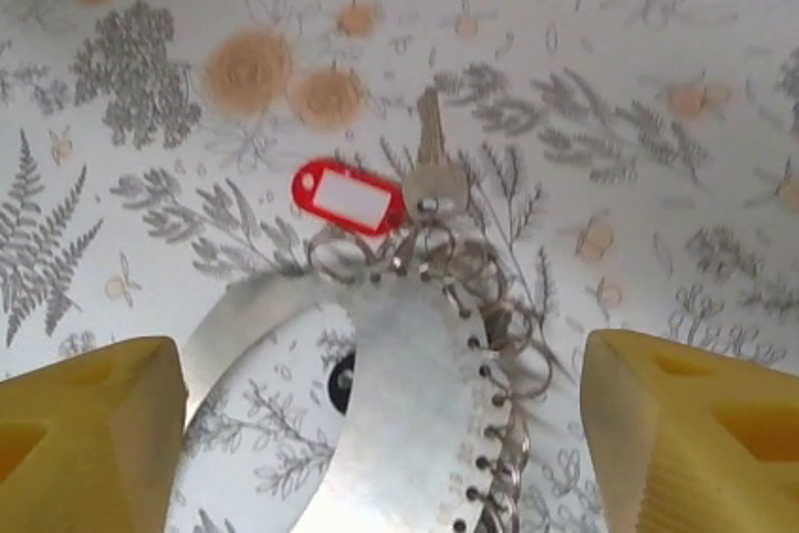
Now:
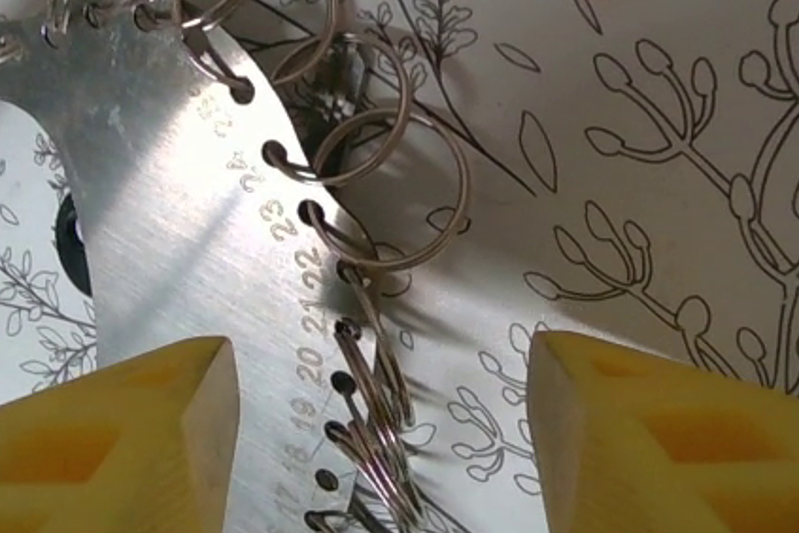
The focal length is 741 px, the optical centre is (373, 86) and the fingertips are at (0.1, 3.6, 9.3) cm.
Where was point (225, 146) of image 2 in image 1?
[450, 336]
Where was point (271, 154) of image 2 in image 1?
[472, 342]
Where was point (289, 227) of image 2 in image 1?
[473, 377]
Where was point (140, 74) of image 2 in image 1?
[417, 300]
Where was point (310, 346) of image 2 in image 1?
[468, 441]
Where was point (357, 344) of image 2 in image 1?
[495, 439]
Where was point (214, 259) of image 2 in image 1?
[428, 392]
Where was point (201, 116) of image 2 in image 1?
[442, 321]
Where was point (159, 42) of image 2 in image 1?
[430, 288]
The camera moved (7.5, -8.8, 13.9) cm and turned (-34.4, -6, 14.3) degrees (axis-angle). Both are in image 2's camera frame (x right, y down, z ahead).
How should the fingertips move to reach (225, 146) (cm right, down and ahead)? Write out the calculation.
In image 1: (450, 336)
Lens distortion: small
Corrected for the turn = (450, 336) rotated by (34.4, 6, -14.3) degrees = (533, -156)
Disparity in x = 533 - 225 = 308 px
Pixels from centre = 533 - 373 = 160 px
Depth = (focal length × move right - pixels from centre × move ahead) / disparity = (741 × 7.5 - 160 × 13.9) / 308 = (5557.5 - 2224) / 308 = 3333.5 / 308 = 10.8 cm
Right of the camera = (x - centre x) × depth / focal length = (225 - 373) × 10.8 / 741 = -2.2 cm
Down from the camera = (y - centre y) × depth / focal length = (146 - 86) × 10.8 / 741 = 0.9 cm
Offset = (right, down, depth) - fingertips = (-2.2, 0.9, 10.8) - (0.1, 3.6, 9.3) = (-2.3, -2.7, 1.5) cm
Between the fingers? no
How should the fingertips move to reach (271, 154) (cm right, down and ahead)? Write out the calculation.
In image 1: (472, 342)
Lens distortion: small
Corrected for the turn = (472, 342) rotated by (34.4, 6, -14.3) degrees = (557, -156)
Disparity in y = -156 - 154 = -310 px
Pixels from centre = -156 - 86 = -242 px
Depth = (focal length × move down - pixels from centre × move ahead) / disparity = (741 × (-8.8) - (-242) × 13.9) / (-310) = (-6520.8 - (-3363.8)) / (-310) = -3157 / (-310) = 10.2 cm
Right of the camera = (x - centre x) × depth / focal length = (271 - 373) × 10.2 / 741 = -1.4 cm
Down from the camera = (y - centre y) × depth / focal length = (154 - 86) × 10.2 / 741 = 0.9 cm
Offset = (right, down, depth) - fingertips = (-1.4, 0.9, 10.2) - (0.1, 3.6, 9.3) = (-1.5, -2.7, 0.9) cm
Between the fingers? no
